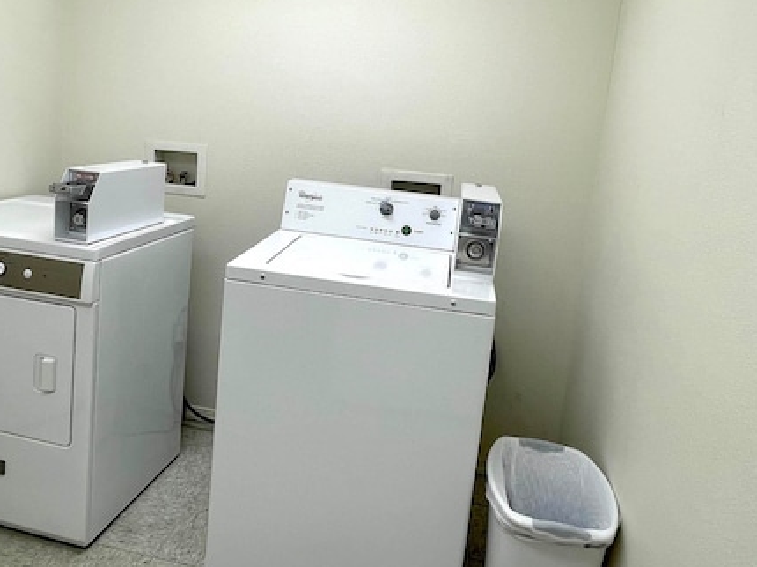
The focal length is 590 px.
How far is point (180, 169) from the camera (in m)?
2.391
